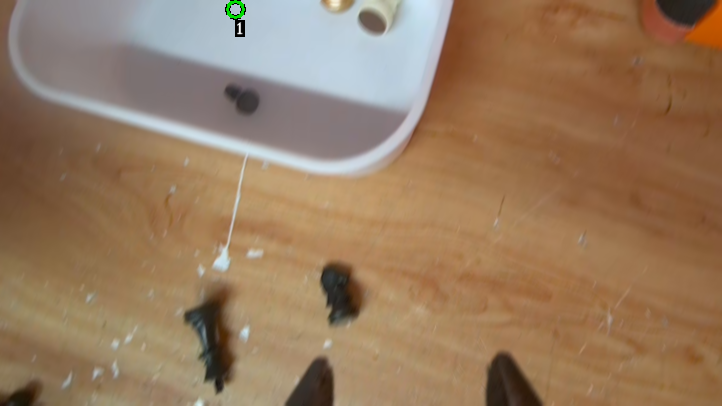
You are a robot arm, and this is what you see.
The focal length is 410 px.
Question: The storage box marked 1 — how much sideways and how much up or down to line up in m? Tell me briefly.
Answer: 0.134 meters to the left and 0.039 meters up.

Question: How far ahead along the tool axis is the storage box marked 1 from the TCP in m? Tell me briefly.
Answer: Estimated 0.249 meters.

